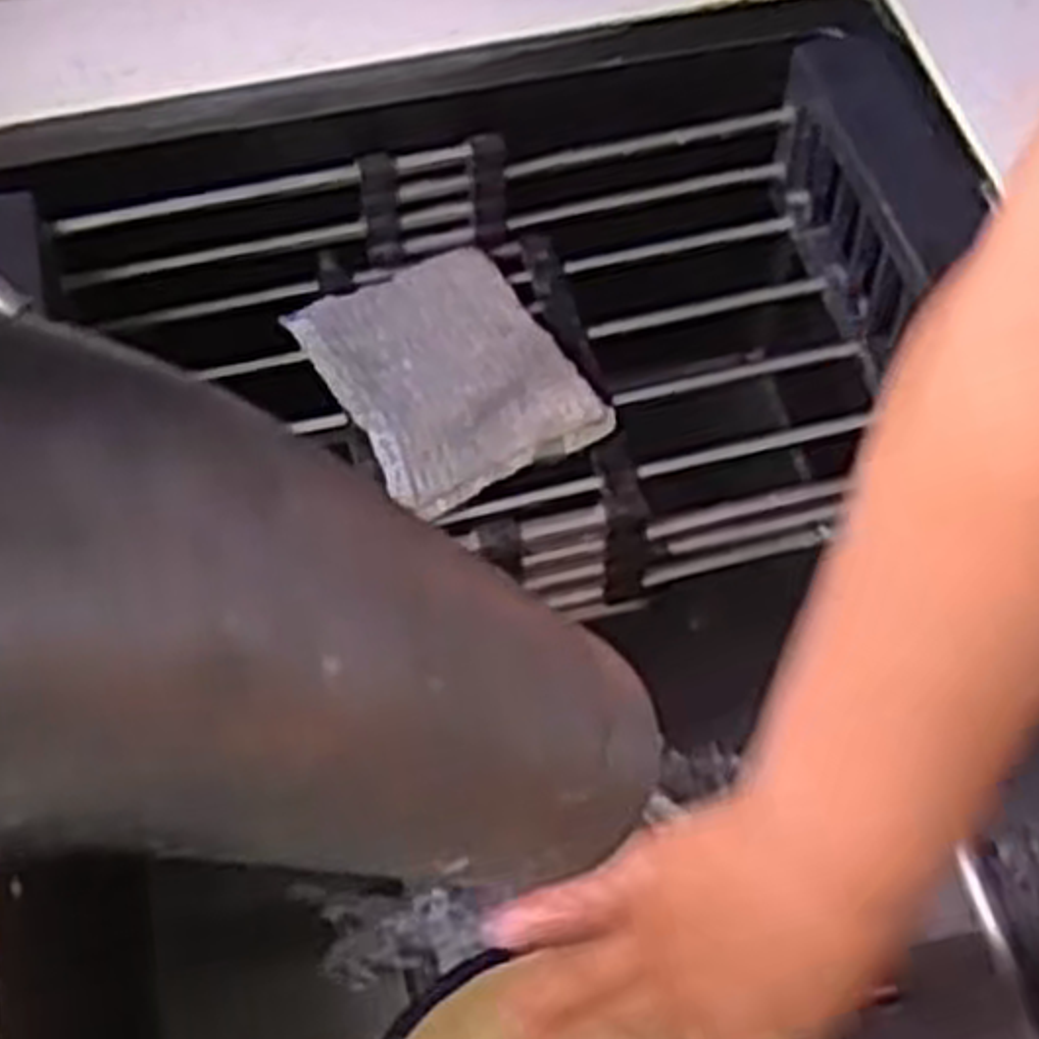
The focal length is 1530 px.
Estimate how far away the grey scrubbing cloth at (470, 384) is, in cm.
62.8
